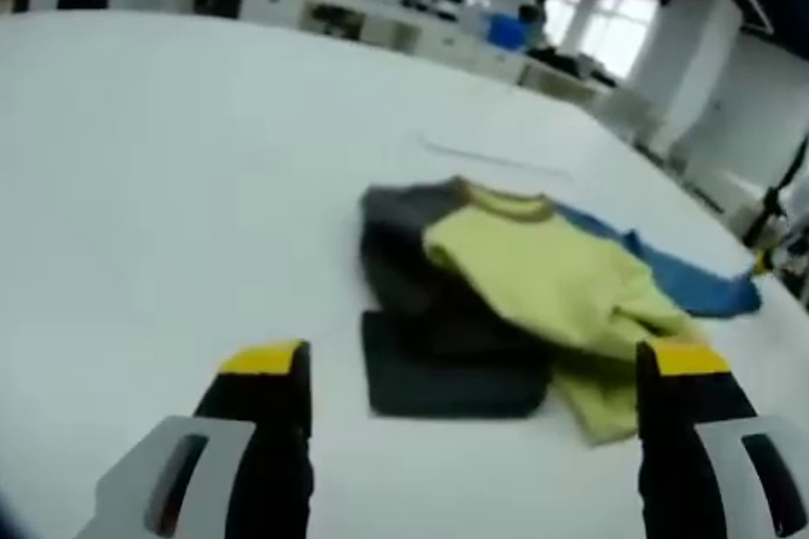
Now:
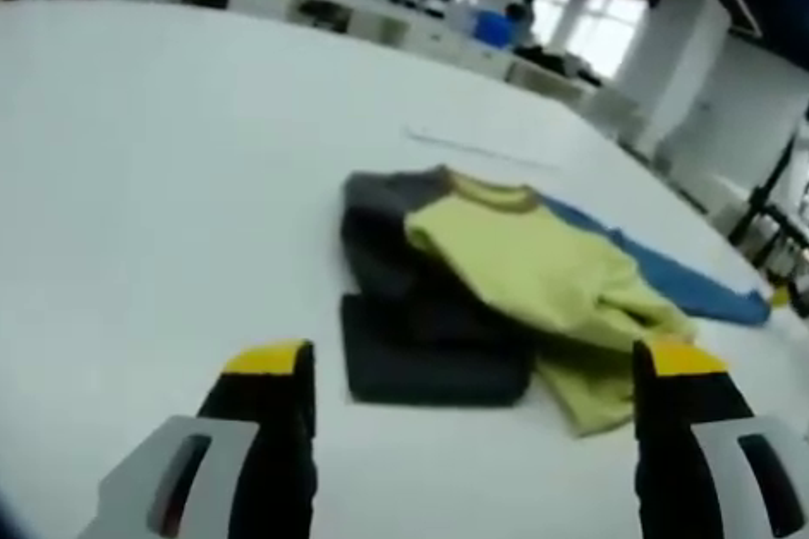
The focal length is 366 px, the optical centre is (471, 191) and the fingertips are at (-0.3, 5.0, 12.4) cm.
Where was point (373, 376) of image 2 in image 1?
[393, 391]
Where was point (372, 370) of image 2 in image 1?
[392, 385]
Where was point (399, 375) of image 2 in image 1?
[417, 388]
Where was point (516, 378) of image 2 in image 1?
[531, 389]
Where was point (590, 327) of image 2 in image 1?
[605, 340]
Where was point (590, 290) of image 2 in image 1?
[605, 302]
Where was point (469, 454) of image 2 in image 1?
[485, 463]
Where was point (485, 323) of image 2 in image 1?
[502, 338]
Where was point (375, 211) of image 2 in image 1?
[393, 226]
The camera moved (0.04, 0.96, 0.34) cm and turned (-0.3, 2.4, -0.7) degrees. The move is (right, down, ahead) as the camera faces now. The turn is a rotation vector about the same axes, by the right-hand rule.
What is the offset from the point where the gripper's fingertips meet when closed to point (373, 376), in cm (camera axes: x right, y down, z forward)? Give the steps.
In image 1: (393, 391)
Lens distortion: too large to triangulate
Estimated depth ≈ 16.4 cm
Right of the camera ≈ -5.0 cm
Down from the camera ≈ 9.4 cm
Offset = (right, down, depth) - fingertips = (-5.0, 9.4, 16.4) - (-0.3, 5.0, 12.4) = (-4.7, 4.4, 4.0) cm
Would the fingertips close on that exact spot? no
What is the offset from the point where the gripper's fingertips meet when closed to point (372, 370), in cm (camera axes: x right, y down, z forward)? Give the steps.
In image 1: (392, 385)
Lens distortion: too large to triangulate
Estimated depth ≈ 16.7 cm
Right of the camera ≈ -5.1 cm
Down from the camera ≈ 9.2 cm
Offset = (right, down, depth) - fingertips = (-5.1, 9.2, 16.7) - (-0.3, 5.0, 12.4) = (-4.8, 4.2, 4.3) cm
Would the fingertips close on that exact spot? no
